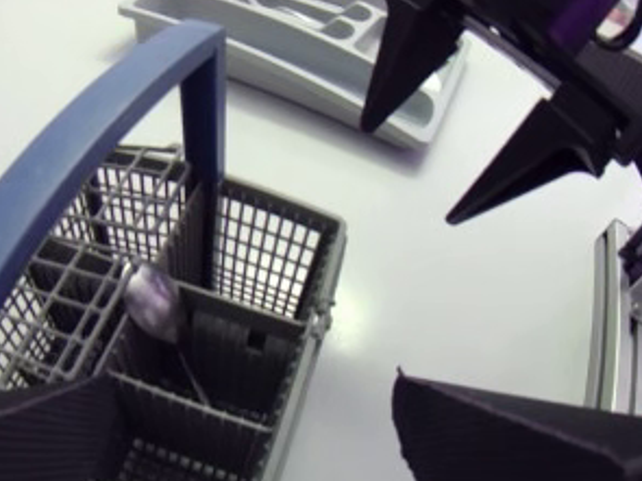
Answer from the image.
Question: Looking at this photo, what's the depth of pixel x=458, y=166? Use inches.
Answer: 18.9

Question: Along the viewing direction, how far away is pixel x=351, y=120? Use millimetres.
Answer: 465

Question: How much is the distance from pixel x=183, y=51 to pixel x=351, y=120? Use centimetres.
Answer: 33.4

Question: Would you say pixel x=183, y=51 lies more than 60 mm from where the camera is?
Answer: Yes.

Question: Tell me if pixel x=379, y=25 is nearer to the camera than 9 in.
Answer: No.

